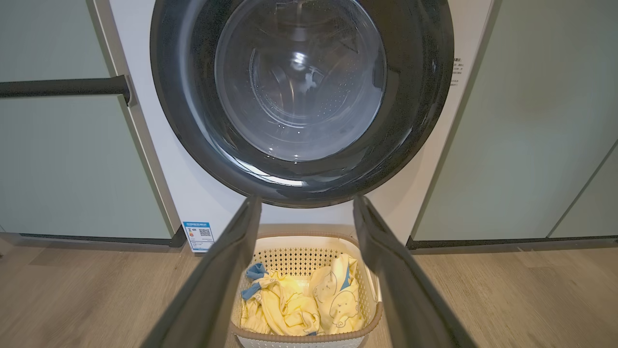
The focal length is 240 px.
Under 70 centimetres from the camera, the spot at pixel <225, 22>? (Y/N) Y.
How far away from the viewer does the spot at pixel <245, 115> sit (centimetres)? About 45.5 centimetres.
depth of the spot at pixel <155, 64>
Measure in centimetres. About 36.1 centimetres.
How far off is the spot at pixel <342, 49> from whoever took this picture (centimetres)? About 39.1 centimetres.
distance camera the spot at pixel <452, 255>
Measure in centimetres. About 70.5 centimetres.
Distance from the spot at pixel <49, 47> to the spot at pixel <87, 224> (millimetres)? About 439 millimetres.
